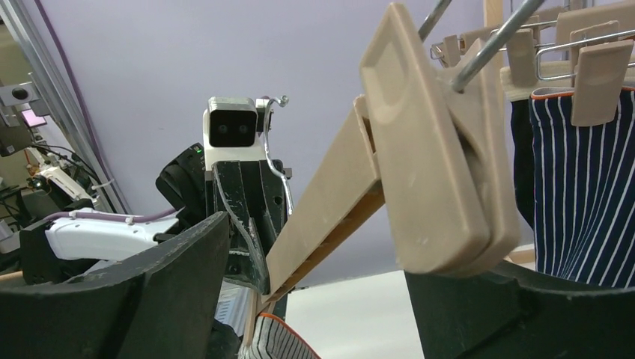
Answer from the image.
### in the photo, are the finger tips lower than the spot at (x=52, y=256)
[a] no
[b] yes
a

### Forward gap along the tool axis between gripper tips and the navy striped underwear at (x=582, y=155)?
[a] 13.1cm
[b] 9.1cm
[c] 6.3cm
c

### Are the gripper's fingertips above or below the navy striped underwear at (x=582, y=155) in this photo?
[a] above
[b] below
b

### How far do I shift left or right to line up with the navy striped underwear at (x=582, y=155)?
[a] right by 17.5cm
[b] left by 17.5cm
a

